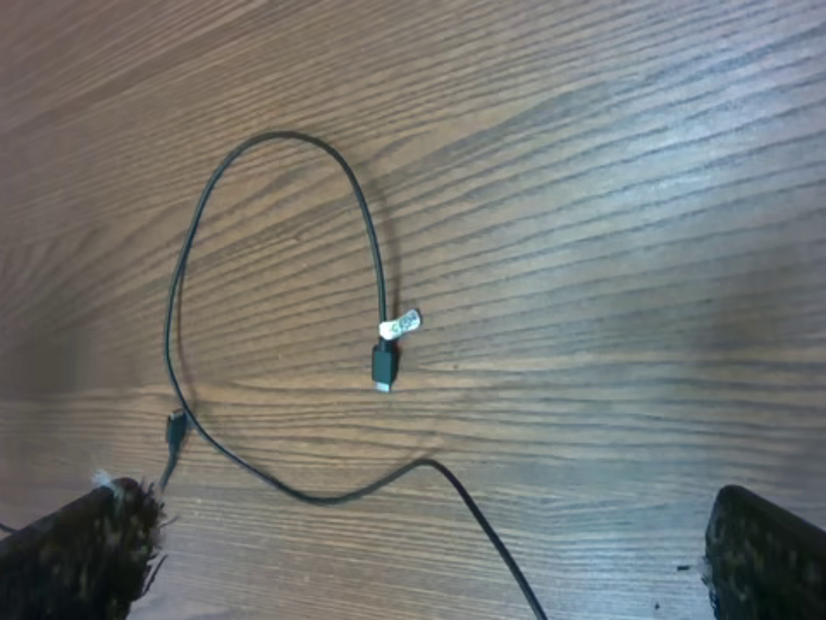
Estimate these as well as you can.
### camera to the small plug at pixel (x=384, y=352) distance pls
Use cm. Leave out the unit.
30.2

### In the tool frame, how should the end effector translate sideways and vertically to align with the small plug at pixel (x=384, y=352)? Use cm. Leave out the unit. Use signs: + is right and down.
-3.1, 7.6

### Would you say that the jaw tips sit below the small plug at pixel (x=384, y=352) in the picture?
yes

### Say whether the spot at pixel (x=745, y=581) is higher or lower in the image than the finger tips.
lower

